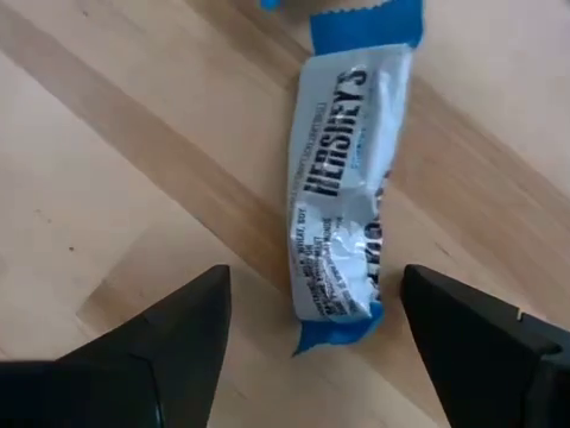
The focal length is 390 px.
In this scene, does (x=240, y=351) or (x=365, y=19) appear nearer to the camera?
(x=365, y=19)

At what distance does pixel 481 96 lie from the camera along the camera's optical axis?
10.6 cm

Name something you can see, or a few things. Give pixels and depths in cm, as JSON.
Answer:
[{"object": "blue-and-white bar", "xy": [339, 192], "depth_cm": 8.8}, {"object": "bench", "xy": [80, 156], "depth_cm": 10.5}]

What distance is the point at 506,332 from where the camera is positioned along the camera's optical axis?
0.214 feet

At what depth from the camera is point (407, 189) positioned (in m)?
0.107

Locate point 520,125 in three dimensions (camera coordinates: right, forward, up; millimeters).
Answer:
(66, 106, 25)

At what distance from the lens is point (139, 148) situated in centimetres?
10.5

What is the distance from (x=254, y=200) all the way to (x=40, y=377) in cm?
7.5

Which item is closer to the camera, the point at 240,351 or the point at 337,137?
the point at 337,137

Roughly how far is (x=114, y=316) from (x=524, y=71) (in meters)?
0.133

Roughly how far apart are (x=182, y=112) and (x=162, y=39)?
2.0 cm

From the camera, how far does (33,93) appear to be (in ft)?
0.343

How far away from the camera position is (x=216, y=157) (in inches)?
4.16

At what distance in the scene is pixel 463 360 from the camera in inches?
3.02

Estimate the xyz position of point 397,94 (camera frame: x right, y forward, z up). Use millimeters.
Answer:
(25, 84, 26)

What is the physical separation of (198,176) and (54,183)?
40 millimetres

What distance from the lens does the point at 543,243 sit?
108 millimetres
